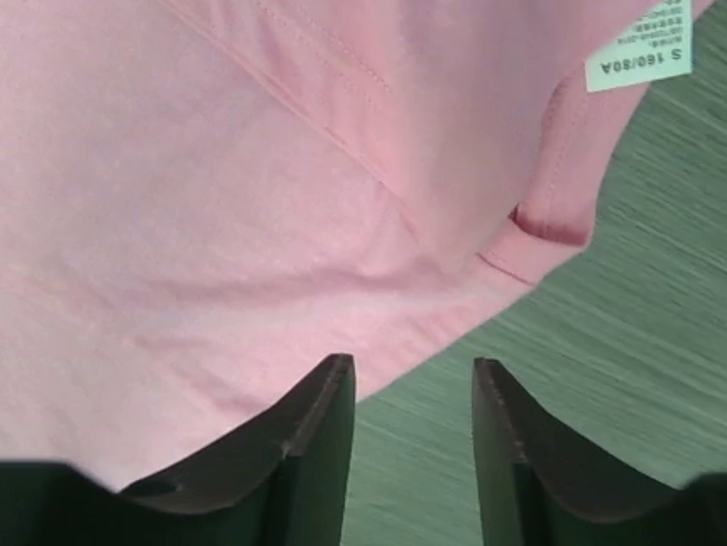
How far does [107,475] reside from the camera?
0.931ft

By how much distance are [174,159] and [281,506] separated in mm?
165

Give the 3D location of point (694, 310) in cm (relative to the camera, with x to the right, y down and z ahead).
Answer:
(11.6, 1.3, 22.3)

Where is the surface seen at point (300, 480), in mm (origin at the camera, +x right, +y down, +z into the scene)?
(-8, 27, 86)

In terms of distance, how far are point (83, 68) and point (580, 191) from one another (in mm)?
159

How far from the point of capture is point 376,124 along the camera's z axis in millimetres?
208

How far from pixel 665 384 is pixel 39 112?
0.234 meters

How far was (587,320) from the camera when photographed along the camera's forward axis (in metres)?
0.229

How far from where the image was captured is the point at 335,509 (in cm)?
12.1

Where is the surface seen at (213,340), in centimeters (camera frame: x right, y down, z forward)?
(-5.5, 2.5, 24.9)

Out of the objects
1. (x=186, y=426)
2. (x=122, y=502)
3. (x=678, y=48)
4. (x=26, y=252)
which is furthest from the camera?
(x=186, y=426)

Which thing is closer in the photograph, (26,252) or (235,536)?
(235,536)

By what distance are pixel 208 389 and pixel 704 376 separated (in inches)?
7.35

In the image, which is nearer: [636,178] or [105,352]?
[636,178]

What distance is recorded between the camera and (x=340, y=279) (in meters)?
0.232

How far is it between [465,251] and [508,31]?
2.78 inches

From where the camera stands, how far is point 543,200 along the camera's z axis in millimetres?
212

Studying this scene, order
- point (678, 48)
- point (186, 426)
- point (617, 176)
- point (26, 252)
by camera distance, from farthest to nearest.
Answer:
point (186, 426), point (26, 252), point (617, 176), point (678, 48)

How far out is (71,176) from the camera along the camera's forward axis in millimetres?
227

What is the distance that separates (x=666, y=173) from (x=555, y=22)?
0.196ft

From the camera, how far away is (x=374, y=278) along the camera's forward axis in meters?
0.230

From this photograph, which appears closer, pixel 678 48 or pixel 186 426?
pixel 678 48

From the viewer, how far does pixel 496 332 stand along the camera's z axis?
0.236 meters
